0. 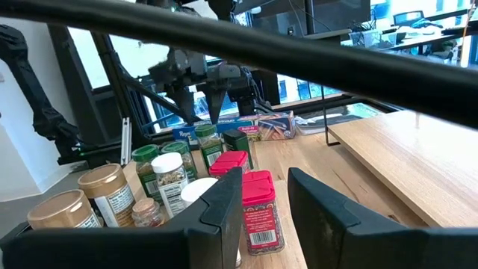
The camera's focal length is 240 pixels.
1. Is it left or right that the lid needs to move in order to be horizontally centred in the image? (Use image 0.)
right
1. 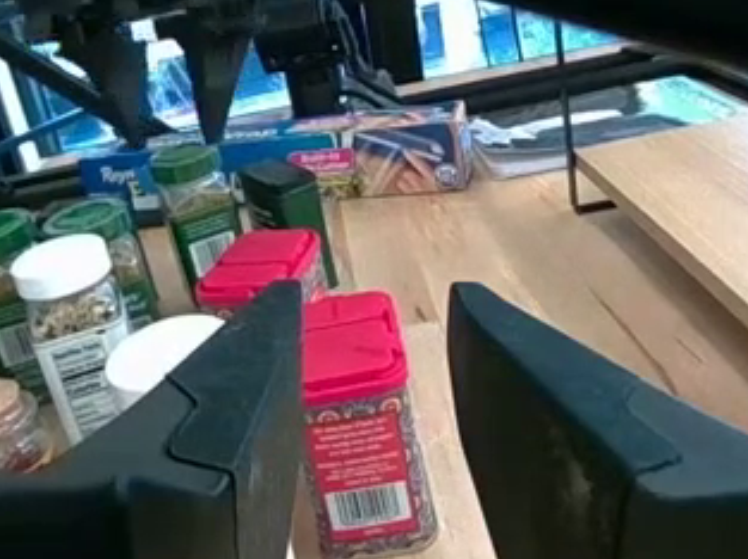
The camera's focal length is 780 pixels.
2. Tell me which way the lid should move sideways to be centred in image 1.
right
